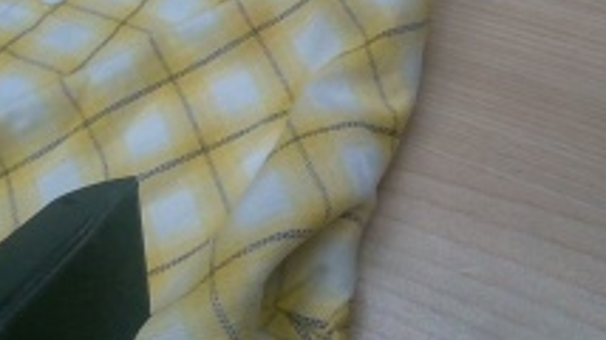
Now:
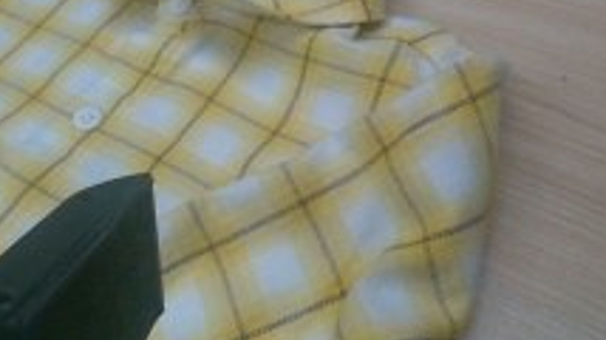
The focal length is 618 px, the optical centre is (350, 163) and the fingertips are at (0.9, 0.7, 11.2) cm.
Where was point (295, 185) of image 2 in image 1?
[247, 16]
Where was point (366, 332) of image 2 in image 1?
[313, 118]
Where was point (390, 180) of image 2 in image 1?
[334, 0]
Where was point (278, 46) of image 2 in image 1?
out of view
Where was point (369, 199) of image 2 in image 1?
[316, 22]
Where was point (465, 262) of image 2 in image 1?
[406, 63]
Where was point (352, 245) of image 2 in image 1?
[302, 65]
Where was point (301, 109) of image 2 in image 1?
out of view
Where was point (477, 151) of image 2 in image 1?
out of view
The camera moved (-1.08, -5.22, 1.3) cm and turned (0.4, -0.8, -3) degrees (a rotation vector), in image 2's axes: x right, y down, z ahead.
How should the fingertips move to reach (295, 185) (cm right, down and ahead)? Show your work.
In image 1: (247, 16)
Lens distortion: small
Corrected for the turn = (247, 16) rotated by (-0.4, 0.8, 3) degrees = (264, 16)
Shift in y = 16 - 185 = -169 px
Pixels from centre = 16 - 163 = -147 px
Depth = (focal length * move down - pixels from centre * move ahead) / shift = (618 * (-5.22) - (-147) * 1.3) / (-169) = (-3225.96 - (-191.1)) / (-169) = -3034.86 / (-169) = 18.0 cm
Right of the camera = (x - centre x) * depth / focal length = (295 - 350) * 18.0 / 618 = -1.6 cm
Down from the camera = (y - centre y) * depth / focal length = (185 - 163) * 18.0 / 618 = 0.6 cm
From the fingertips = (right, down, depth) - fingertips = (-1.6, 0.6, 18.0) - (0.9, 0.7, 11.2) = (-2.5, -0.1, 6.8) cm
Between the fingers? no
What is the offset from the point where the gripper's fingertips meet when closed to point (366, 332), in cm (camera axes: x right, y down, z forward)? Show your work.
In image 1: (313, 118)
Lens distortion: small
Corrected for the turn = (313, 118) rotated by (-0.4, 0.8, 3) degrees = (324, 121)
Shift in y = 121 - 332 = -211 px
Pixels from centre = 121 - 163 = -42 px
Depth = (focal length * move down - pixels from centre * move ahead) / shift = (618 * (-5.22) - (-42) * 1.3) / (-211) = (-3225.96 - (-54.6)) / (-211) = -3171.36 / (-211) = 15.0 cm
Right of the camera = (x - centre x) * depth / focal length = (366 - 350) * 15.0 / 618 = 0.4 cm
Down from the camera = (y - centre y) * depth / focal length = (332 - 163) * 15.0 / 618 = 4.1 cm
From the fingertips = (right, down, depth) - fingertips = (0.4, 4.1, 15.0) - (0.9, 0.7, 11.2) = (-0.5, 3.4, 3.8) cm
Between the fingers? no
